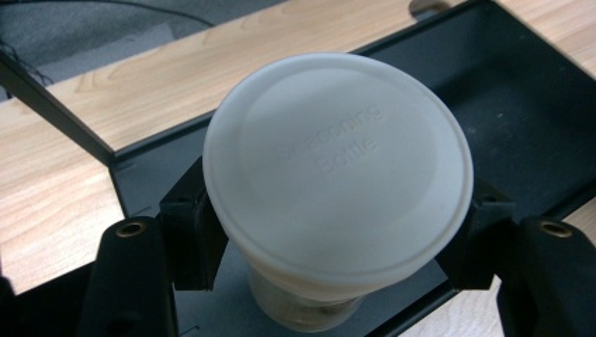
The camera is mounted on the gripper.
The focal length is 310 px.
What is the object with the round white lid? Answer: A seasoning bottle.
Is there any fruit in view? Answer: No, none in view.
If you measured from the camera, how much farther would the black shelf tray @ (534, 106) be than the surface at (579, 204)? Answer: 0.041 meters
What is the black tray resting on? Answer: A light wooden surface.
